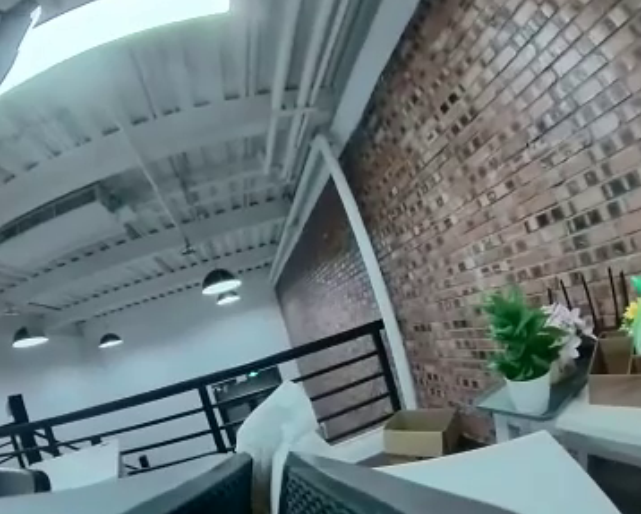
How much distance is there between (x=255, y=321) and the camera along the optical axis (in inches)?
188.74

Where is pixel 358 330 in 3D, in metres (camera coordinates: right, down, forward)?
(0.295, 0.532, 1.945)

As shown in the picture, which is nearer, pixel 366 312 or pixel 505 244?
pixel 505 244

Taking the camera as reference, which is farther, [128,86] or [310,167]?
[310,167]

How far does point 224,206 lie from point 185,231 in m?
0.590

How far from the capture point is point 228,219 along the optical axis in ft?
10.829

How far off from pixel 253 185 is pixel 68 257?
2.424 meters

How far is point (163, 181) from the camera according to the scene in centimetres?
226.1

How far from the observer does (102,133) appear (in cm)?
156.4

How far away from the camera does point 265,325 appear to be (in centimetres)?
485.5

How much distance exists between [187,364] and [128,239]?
8.162 feet

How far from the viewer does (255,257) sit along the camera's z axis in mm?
4465

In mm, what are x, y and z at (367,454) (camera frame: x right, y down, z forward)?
(371, 1282, 1498)

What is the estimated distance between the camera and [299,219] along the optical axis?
3.477 m

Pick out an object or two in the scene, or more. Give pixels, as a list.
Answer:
- crumpled white tissue [276,418]

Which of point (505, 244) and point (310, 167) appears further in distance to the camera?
point (310, 167)

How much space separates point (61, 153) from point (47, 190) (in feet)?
1.366

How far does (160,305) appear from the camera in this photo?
425.2cm
